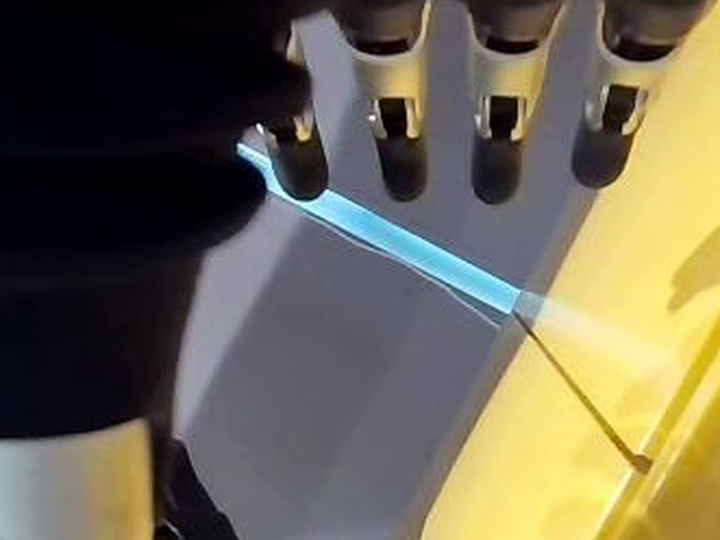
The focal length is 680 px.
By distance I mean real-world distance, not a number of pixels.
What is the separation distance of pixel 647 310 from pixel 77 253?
214 millimetres

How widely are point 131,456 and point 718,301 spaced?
0.16 metres

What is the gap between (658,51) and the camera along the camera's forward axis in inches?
5.06

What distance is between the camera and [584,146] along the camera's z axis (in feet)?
0.52

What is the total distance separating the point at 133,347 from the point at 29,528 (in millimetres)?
25

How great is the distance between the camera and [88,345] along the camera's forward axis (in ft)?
0.22

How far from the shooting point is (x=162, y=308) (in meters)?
0.08

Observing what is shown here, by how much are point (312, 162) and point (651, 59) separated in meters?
0.10

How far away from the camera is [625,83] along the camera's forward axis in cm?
13.9

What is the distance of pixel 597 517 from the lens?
181 millimetres

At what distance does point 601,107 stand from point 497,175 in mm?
29

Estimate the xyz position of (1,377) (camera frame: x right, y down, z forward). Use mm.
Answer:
(-33, 10, 66)

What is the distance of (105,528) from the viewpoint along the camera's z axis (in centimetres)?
8.2

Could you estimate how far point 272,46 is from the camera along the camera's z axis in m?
0.07

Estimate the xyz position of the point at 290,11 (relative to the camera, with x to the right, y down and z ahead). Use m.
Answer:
(-0.006, -0.024, 0.071)

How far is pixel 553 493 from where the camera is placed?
224mm

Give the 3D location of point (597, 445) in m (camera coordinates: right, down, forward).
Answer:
(0.075, 0.055, 0.205)
